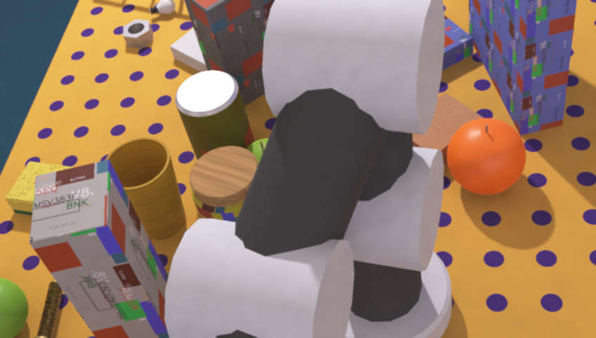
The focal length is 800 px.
What's the depth of the box at (99,251) in this frame, in cm?
Answer:
Estimated at 68.3 cm.
Distance between the nut at (138,34) and the box at (99,251) please
(in cm)
Answer:
approx 53.7 cm
whats closer to the camera the can at (213,113) or the nut at (138,34)
Answer:
Going with the can.
